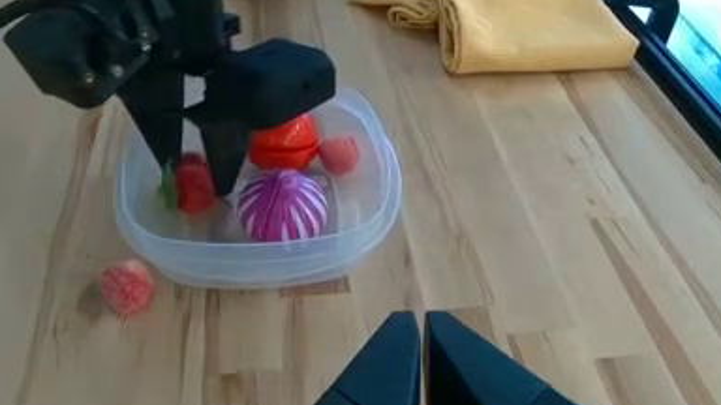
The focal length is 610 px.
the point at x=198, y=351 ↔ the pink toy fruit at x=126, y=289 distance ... 5.6 centimetres.
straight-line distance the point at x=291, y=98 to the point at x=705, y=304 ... 29.3 centimetres.
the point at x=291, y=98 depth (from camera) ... 31.6 centimetres.
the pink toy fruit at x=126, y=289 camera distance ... 34.9 centimetres.
